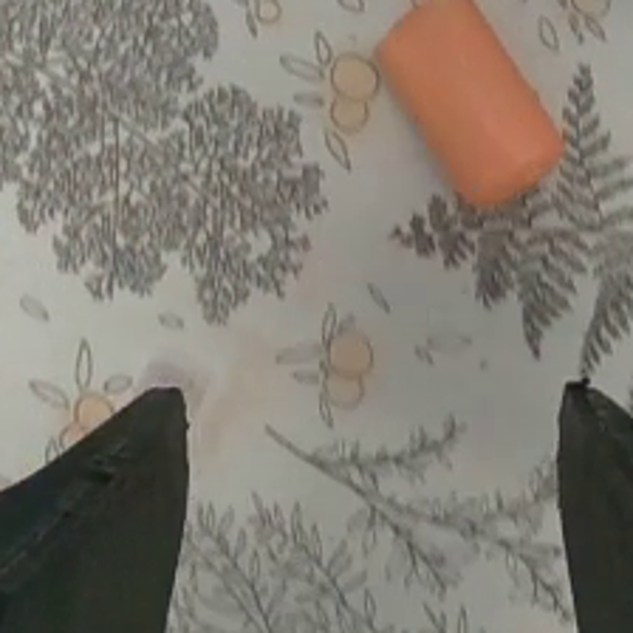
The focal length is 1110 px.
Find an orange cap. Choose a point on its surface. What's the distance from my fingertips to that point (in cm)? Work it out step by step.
Where the fingertips would meet: pixel (372, 415), depth ≈ 14.9 cm
Orange cap: pixel (490, 134), depth ≈ 21.9 cm
Ahead = object depth - fingertip depth = 21.9 - 14.9 = 7.0 cm
Right of the fingertips ≈ 2.3 cm
Down from the fingertips ≈ -4.6 cm
Distance = √(ahead² + right² + down²) = √(7.0² + 2.3² + (-4.6)²) = 8.7 cm
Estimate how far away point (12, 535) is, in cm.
9.3
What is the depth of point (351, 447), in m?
0.24
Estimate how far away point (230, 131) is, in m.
0.24
